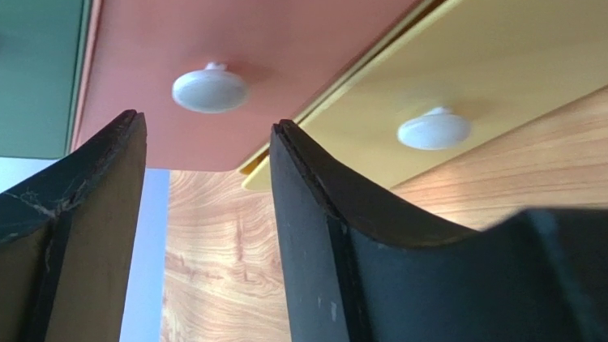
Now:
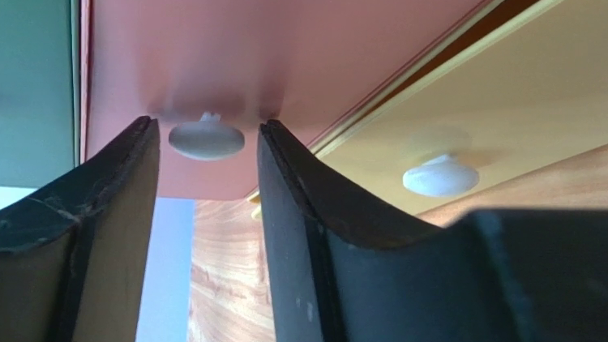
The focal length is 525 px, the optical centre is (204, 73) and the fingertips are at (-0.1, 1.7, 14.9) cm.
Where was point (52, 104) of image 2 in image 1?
[56, 50]
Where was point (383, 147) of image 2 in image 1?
[380, 100]
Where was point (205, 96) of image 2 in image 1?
[211, 43]
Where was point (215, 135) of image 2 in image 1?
[219, 85]
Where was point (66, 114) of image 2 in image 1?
[69, 62]
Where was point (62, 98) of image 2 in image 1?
[68, 41]
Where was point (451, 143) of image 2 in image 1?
[447, 91]
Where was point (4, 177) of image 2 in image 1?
out of view
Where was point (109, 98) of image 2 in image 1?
[115, 45]
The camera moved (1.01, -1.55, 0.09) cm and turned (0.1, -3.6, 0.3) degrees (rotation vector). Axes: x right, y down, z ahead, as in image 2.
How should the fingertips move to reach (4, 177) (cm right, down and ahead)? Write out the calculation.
In image 1: out of view, so can't triangulate
Estimated depth ≈ 20.3 cm
Right of the camera = (x − centre x) × depth / focal length = (4 − 204) × 20.3 / 525 = -7.7 cm
Down from the camera = (y − centre y) × depth / focal length = (177 − 73) × 20.3 / 525 = 4.0 cm
From the fingertips = (right, down, depth) − fingertips = (-7.7, 4.0, 20.3) − (-0.1, 1.7, 14.9) = (-7.6, 2.3, 5.4) cm
Between the fingers? no
